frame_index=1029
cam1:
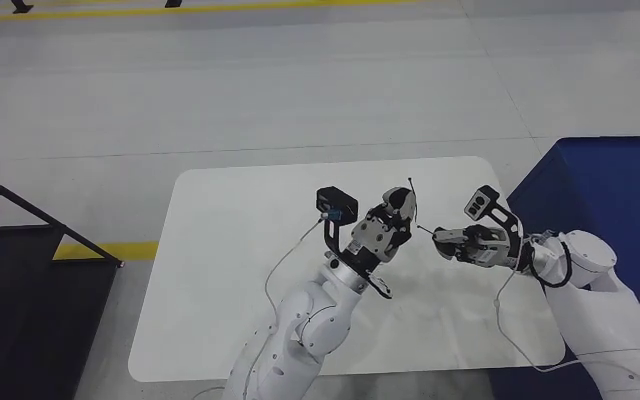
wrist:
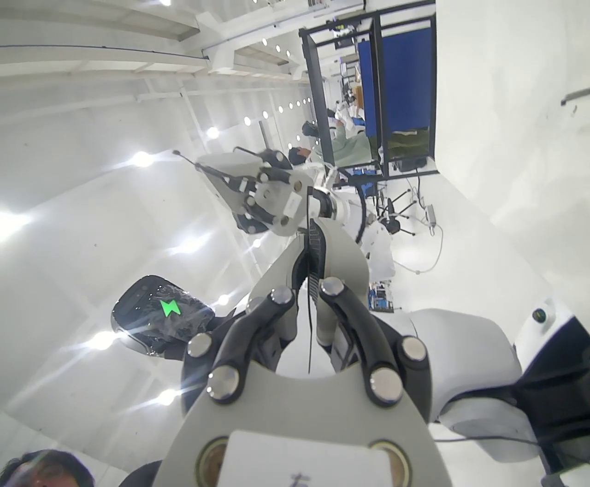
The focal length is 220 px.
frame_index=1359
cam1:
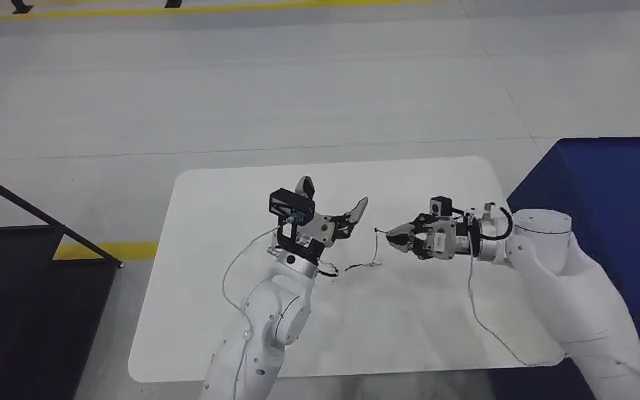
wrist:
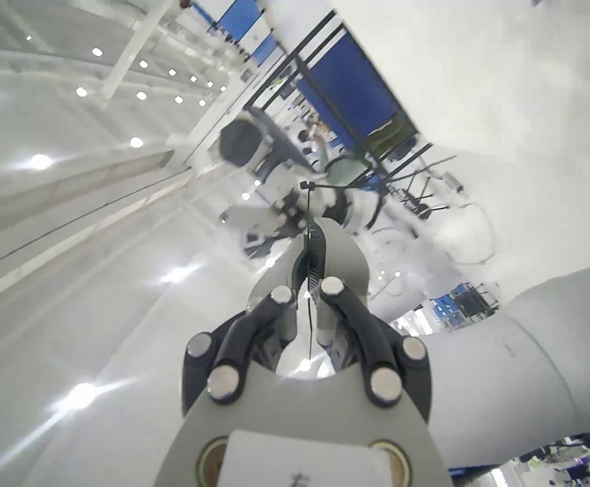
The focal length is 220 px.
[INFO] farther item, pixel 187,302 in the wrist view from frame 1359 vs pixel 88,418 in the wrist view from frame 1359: Pixel 187,302 in the wrist view from frame 1359.
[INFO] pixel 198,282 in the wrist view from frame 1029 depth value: 4.37 m.
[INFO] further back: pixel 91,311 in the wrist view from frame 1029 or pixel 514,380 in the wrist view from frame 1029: Pixel 91,311 in the wrist view from frame 1029.
